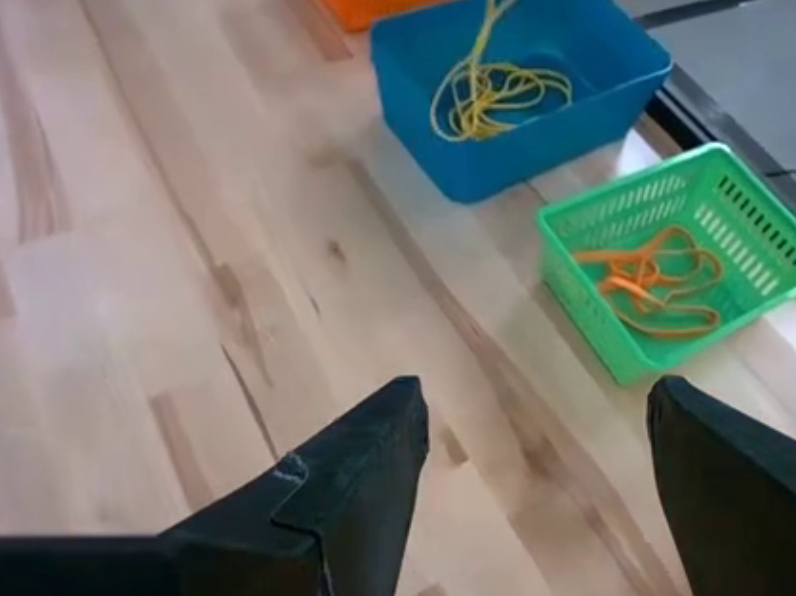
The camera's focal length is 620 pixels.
Seen from the camera, the green basket near (701, 193) lies at a depth of four hundred twenty-one millimetres.
Measured left/right from the fingertips, the green basket near (701, 193) sits one hundred thirty-five millimetres right.
